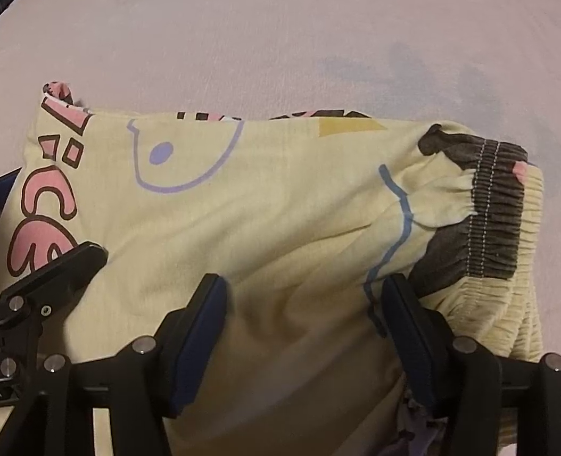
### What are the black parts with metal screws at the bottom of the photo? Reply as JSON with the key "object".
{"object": "gripper fingers"}

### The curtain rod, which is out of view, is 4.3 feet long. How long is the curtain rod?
4.3 feet

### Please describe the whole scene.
A pale yellow piece of clothing with printed pink, blue and dark markings lies on a plain, pale pinkish surface. One end has a gathered, ribbed edge with a dark patch. Black gripper fingers reach in from the bottom and left of the view.

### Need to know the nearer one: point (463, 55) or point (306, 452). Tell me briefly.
point (306, 452)

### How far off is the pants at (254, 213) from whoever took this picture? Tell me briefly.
The camera is 12.3 centimeters from the pants at (254, 213).

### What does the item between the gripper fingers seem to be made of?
It seems to be made of soft, thin fabric.

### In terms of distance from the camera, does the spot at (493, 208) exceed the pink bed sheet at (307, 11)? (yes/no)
No

